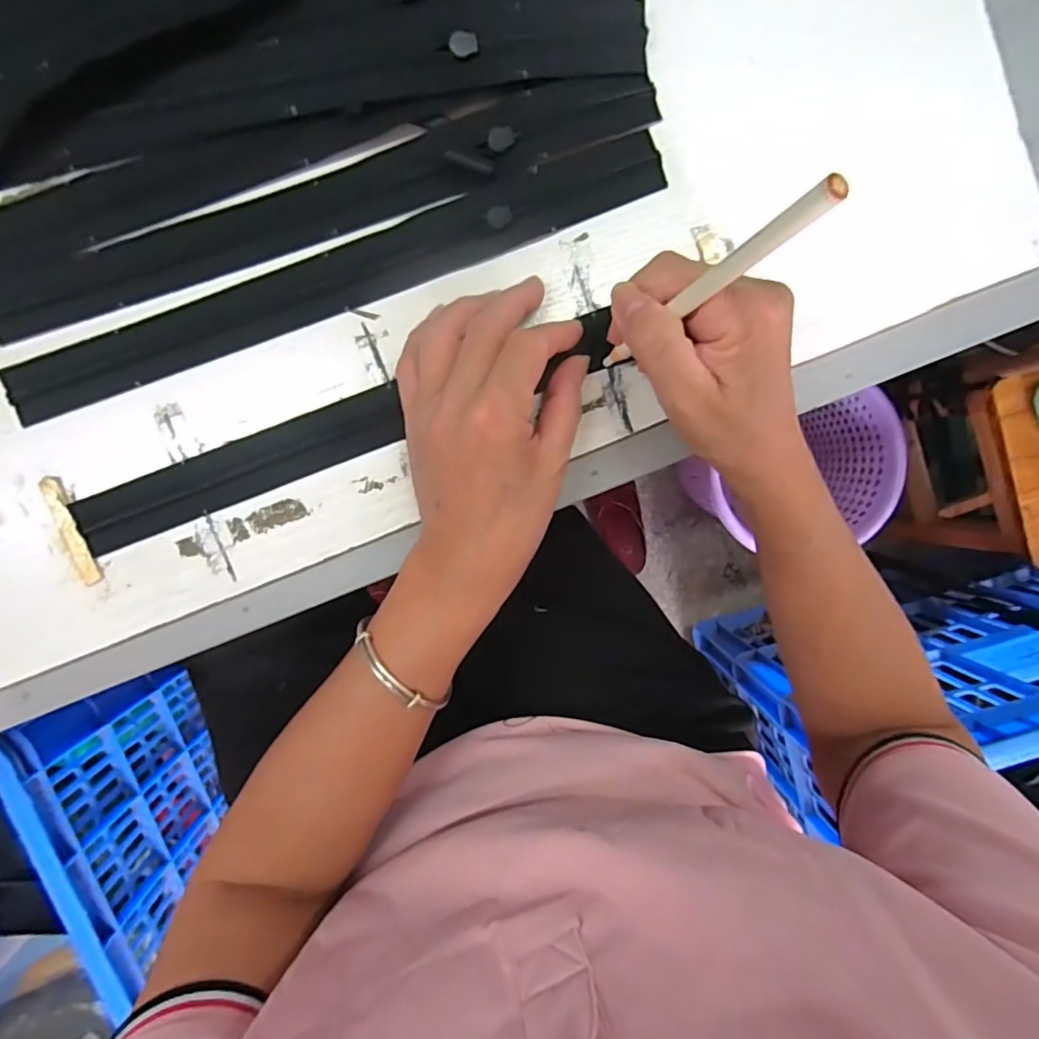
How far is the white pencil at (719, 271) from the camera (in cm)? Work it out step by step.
Edge pixels: (605, 365), (845, 180)
Actual size across the view ≈ 12.6 cm
Apparent size = √((845 - 605)² + (365 - 180)²) = 303 px
Focal length ≈ 560 px
Depth = focal length × actual size / apparent size = 560 × 12.6 / 303 = 23.3 cm
